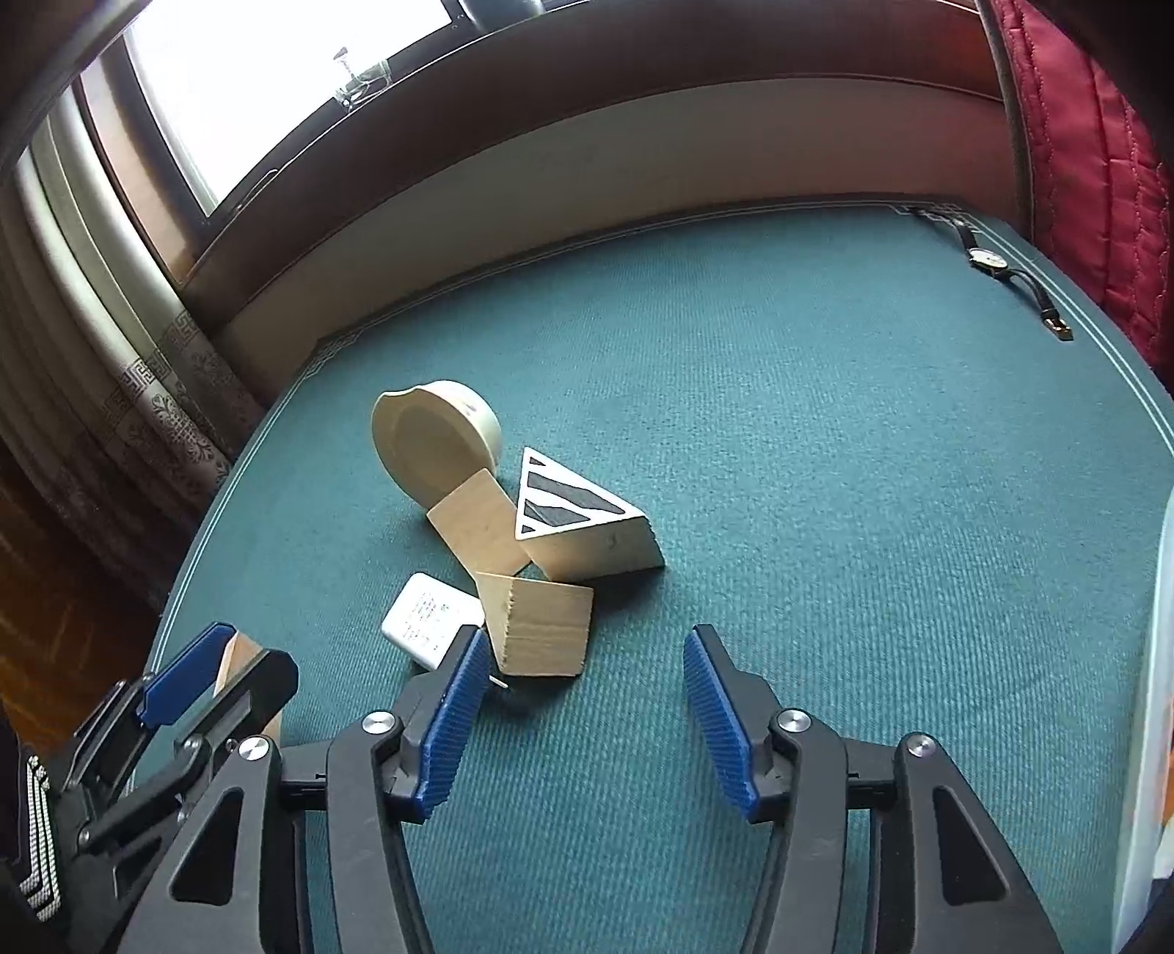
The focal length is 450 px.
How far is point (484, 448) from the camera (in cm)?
16.9
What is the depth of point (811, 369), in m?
0.18
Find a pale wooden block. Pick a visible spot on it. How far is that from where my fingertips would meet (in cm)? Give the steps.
Where the fingertips would meet: at (593, 640), depth ≈ 12.9 cm
Pale wooden block: at (536, 621), depth ≈ 12.8 cm
Ahead = object depth − fingertip depth = 12.8 − 12.9 = -0.1 cm
Right of the fingertips ≈ -1.7 cm
Down from the fingertips ≈ -0.6 cm
Total distance = √(ahead² + right² + down²) = √((-0.1)² + (-1.7)² + (-0.6)²) = 1.8 cm
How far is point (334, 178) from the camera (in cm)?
32.3
